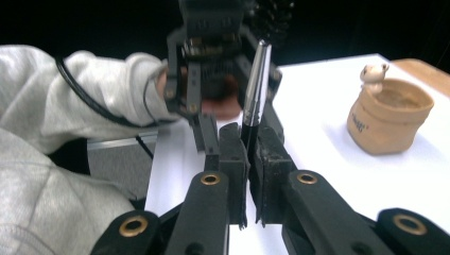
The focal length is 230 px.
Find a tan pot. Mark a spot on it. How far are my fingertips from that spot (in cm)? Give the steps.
Where the fingertips would meet: pixel (242, 140), depth: about 11.2 cm
Tan pot: pixel (387, 114), depth: about 26.5 cm
Forward = object depth - fingertip depth = 26.5 - 11.2 = 15.3 cm
Right of the fingertips: about 18.0 cm
Down from the fingertips: about -2.2 cm
Straight-line distance = sqrt(forward^2 + right^2 + down^2) = sqrt(15.3^2 + 18.0^2 + (-2.2)^2) = 23.7 cm
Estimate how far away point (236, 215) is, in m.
0.078
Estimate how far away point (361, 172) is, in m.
0.287
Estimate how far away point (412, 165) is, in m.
0.290
